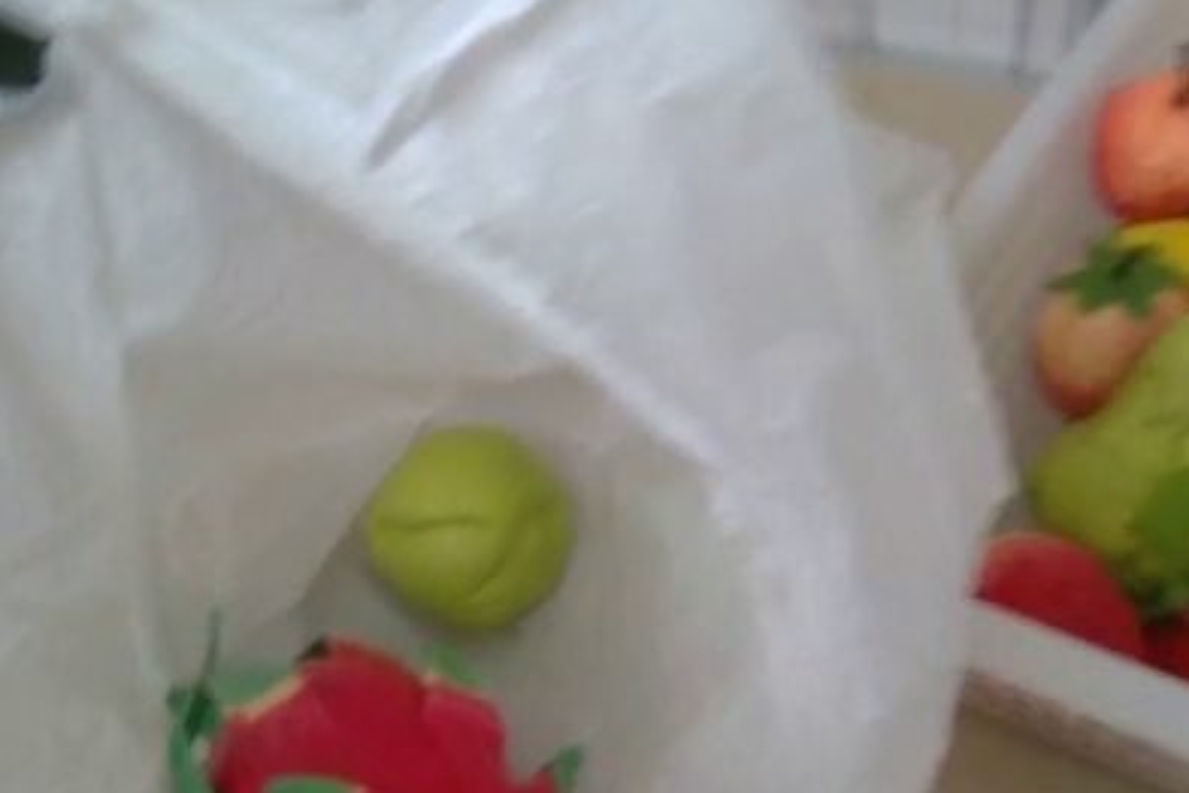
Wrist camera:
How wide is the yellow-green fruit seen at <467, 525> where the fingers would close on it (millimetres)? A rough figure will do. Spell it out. sixty-nine millimetres
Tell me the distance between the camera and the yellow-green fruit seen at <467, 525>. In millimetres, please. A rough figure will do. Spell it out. four hundred five millimetres
